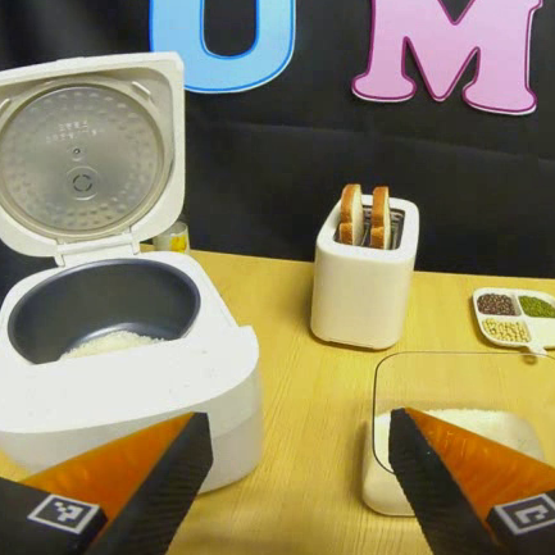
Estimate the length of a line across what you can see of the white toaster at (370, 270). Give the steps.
Actual size ≈ 11.2 cm
Opposite edges: (315, 263), (410, 276)
Size in the image = √((410 − 315)² + (276 − 263)²) = 96 px
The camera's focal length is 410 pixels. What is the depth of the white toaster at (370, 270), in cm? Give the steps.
Distance from the camera = focal length × actual size / size in the image = 410 × 11.2 / 96 = 47.8 cm
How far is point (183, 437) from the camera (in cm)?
12.1
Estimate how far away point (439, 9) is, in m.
0.566
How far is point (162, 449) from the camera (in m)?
0.110
